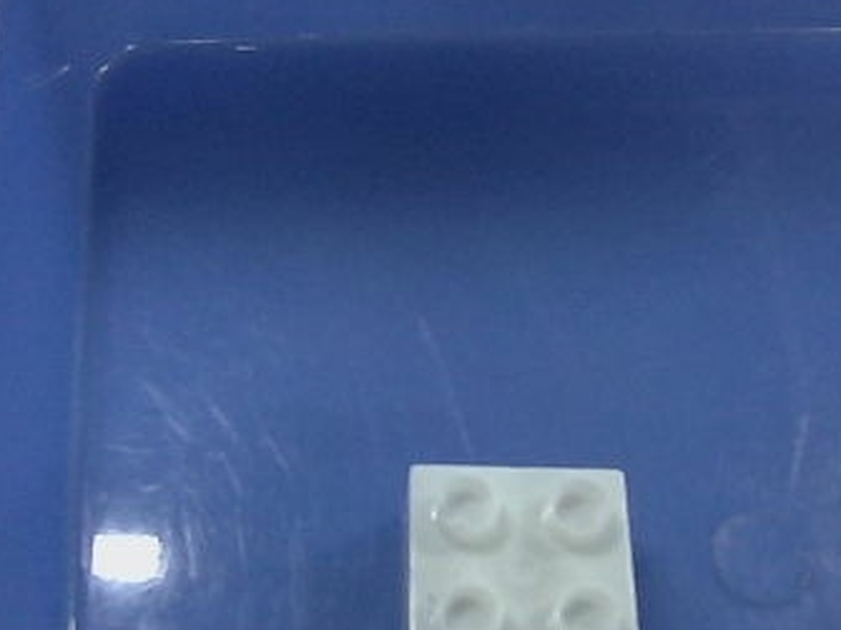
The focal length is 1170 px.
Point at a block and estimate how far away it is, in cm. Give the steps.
Position in the image: (520, 586)
Edge pixels: (410, 574), (631, 574)
Apparent size = 631 - 410 = 221 px
Actual size ≈ 3.1 cm
Distance = focal length × actual size / apparent size = 1170 × 3.1 / 221 = 16.4 cm
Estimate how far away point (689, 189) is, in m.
0.226
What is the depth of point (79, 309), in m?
0.204
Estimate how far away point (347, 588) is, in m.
0.184
